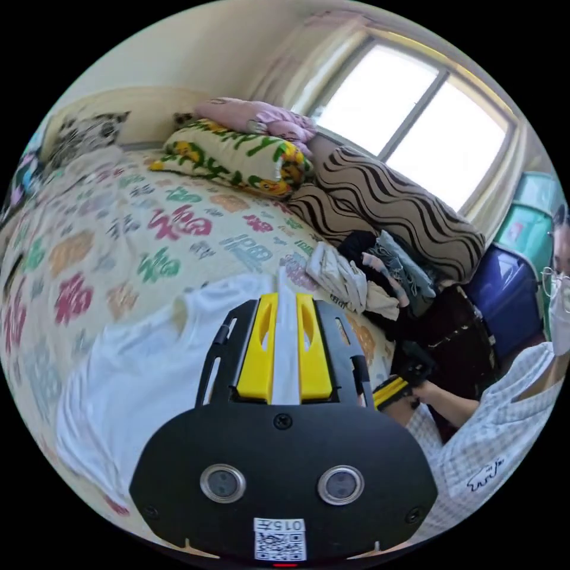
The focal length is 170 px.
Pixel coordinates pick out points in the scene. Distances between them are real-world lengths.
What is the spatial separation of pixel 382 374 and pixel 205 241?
0.736 metres

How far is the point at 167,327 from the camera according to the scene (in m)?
0.286

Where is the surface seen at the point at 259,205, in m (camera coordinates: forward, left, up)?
(0.838, 0.158, 0.476)

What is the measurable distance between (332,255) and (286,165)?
65.9 centimetres

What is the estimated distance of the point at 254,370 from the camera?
0.069 metres

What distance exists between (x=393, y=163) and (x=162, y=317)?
1583 mm

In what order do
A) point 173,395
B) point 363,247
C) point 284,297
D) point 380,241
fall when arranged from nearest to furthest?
point 173,395
point 284,297
point 380,241
point 363,247

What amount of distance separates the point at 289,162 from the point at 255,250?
691 millimetres

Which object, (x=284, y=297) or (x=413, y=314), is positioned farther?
(x=413, y=314)

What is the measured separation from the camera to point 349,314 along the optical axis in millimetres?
599

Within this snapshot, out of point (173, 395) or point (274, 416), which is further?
point (173, 395)

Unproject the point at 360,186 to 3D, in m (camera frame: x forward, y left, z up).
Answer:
(0.784, -0.409, 0.598)

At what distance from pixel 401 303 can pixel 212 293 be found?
65.4 centimetres

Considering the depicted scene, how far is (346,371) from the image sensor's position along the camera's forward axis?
0.068 meters

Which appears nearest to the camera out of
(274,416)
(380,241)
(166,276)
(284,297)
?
(274,416)

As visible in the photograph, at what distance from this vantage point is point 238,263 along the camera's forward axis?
1.608 feet

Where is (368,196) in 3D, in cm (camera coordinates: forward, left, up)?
(78.0, -44.8, 53.0)

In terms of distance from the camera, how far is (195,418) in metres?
0.044

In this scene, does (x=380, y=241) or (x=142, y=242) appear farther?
(x=380, y=241)

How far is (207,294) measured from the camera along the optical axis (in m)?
0.357

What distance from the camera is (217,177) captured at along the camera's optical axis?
0.798 metres

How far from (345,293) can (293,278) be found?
20.4cm

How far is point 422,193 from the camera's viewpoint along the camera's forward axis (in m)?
0.633
